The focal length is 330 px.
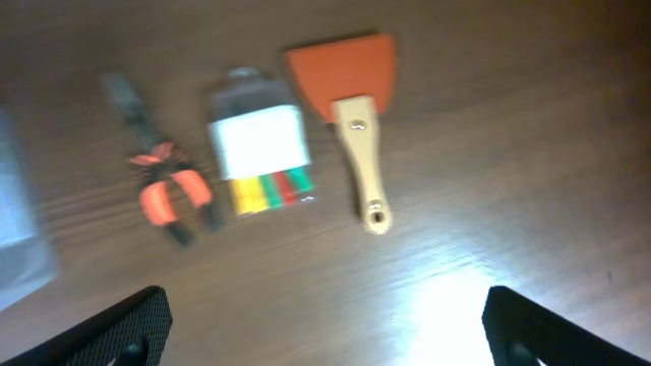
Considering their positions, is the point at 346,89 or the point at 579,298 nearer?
the point at 346,89

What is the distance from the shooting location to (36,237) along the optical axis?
0.929ft

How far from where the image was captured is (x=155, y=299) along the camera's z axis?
89 millimetres

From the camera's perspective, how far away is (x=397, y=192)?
32.8cm

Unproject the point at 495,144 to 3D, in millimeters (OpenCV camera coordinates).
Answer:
(178, -38, 338)

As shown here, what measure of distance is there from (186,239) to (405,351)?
9.61 inches

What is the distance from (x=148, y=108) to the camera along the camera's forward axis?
11.83 inches

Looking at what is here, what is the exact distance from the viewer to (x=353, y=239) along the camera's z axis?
0.325m

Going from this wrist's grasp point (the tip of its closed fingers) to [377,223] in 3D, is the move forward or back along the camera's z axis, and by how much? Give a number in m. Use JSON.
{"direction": "forward", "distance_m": 0.216}

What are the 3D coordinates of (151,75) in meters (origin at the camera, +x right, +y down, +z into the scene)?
(-0.157, -0.097, 0.300)

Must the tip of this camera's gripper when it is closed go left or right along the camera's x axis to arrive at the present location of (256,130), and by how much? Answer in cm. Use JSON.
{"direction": "left", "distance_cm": 5.6}

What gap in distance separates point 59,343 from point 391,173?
292 mm

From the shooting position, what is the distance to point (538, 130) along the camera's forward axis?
0.342m

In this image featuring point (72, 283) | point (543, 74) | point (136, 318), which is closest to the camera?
point (136, 318)

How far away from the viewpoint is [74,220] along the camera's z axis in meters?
0.297

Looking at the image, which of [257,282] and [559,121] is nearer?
[257,282]

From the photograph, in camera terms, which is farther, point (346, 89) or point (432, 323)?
point (432, 323)

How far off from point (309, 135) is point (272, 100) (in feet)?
0.160

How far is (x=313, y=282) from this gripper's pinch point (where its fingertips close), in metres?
0.236

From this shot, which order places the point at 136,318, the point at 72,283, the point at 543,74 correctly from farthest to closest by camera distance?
the point at 543,74, the point at 72,283, the point at 136,318

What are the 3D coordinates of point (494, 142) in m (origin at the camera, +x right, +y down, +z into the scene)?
(0.177, -0.040, 0.337)

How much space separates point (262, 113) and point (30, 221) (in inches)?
8.70

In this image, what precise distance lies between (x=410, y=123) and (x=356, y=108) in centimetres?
6.1

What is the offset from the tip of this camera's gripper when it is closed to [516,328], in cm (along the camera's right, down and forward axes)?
(4.7, 0.0, -1.6)

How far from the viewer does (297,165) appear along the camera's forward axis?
29.1cm

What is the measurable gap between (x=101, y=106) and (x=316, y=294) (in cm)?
26.6

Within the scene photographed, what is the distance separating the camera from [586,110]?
13.67 inches
